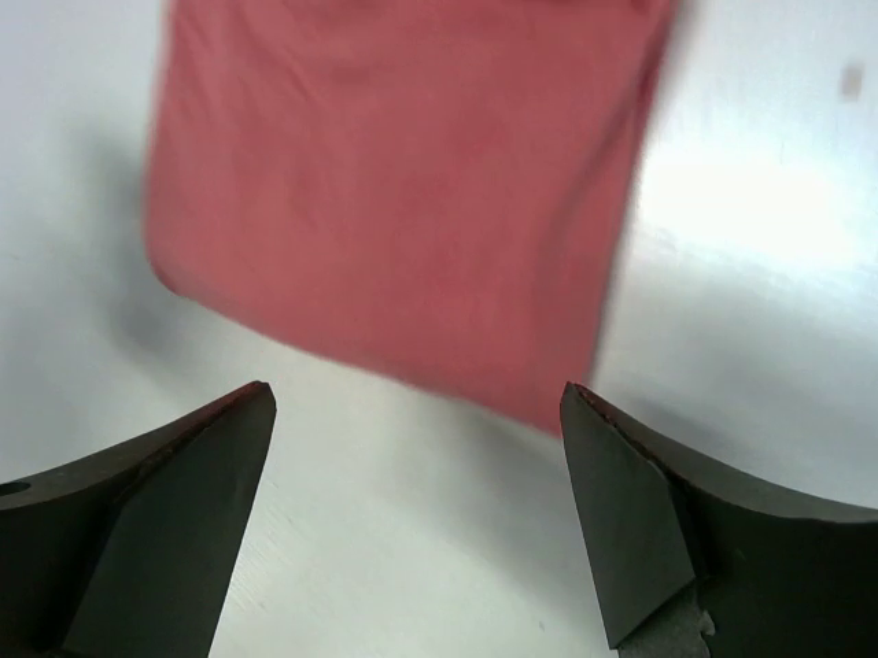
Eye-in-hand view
Query: Test item: indicate whether the fabric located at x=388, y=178 is located left or right of the gripper.
Result: left
Query: 20 cm forward along the gripper axis — would that still leave it short of the fabric?
Result: no
